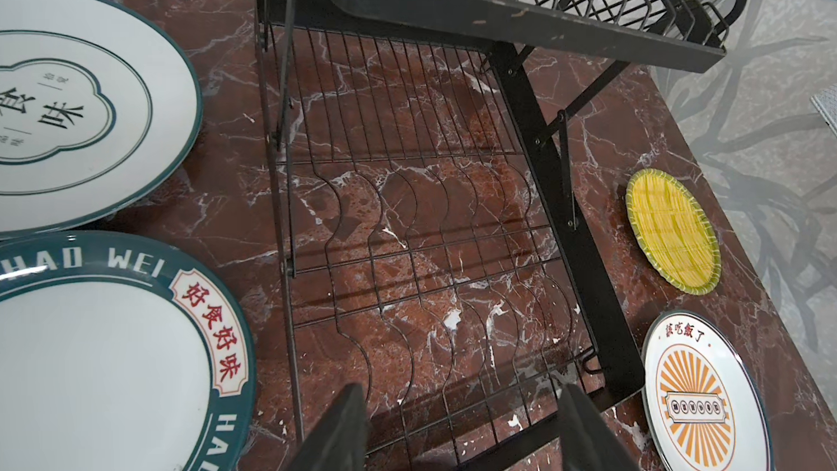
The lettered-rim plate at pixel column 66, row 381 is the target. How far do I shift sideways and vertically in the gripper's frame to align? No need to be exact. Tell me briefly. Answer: Move 24 cm left and 11 cm down.
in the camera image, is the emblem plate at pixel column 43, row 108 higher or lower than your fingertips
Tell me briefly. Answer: The emblem plate at pixel column 43, row 108 is higher in the camera image.
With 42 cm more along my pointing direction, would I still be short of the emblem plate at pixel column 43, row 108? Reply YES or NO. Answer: NO.
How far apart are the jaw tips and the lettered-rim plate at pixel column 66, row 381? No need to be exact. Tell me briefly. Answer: Roughly 28 cm.
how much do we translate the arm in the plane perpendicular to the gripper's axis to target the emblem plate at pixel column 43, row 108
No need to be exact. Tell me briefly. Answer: 31 cm left and 2 cm up should do it.
